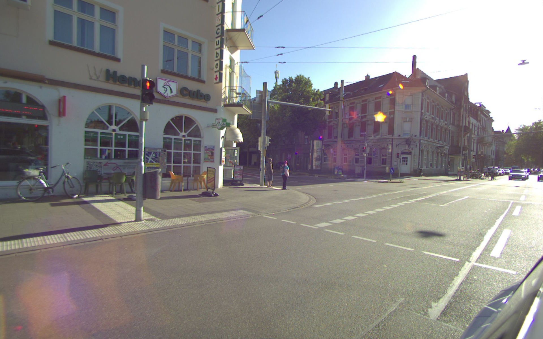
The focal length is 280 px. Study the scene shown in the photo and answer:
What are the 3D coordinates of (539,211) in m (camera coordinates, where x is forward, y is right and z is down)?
(9.48, 9.18, 1.46)

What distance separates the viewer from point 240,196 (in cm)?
1126

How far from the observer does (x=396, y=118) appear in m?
36.8

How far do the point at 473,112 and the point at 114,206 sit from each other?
70025 millimetres

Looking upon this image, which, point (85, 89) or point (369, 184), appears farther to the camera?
point (369, 184)

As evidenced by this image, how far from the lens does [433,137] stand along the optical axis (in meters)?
39.9

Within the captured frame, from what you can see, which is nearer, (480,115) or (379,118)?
(379,118)

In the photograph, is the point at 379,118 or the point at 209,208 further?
the point at 379,118

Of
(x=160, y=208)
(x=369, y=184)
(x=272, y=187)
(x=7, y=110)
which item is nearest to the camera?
(x=160, y=208)

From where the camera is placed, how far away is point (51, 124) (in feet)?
32.0

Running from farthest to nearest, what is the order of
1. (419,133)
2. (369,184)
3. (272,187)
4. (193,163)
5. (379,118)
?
(379,118) > (419,133) > (369,184) > (272,187) > (193,163)

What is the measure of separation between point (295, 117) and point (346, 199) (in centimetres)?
2492

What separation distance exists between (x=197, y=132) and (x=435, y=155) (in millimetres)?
39357

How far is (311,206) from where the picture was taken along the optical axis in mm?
9518

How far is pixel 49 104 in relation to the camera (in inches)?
378

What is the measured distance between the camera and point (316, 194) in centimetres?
1324

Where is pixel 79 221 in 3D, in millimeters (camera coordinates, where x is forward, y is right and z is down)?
(6314, -4245, 1201)

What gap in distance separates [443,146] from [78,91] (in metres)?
48.3

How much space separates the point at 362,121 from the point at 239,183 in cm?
3065

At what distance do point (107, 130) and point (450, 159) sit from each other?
51.6m

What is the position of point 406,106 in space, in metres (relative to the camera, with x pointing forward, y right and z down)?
(41.69, 20.58, -8.54)

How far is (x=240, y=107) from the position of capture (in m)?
15.1

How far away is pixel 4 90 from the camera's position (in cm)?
1049
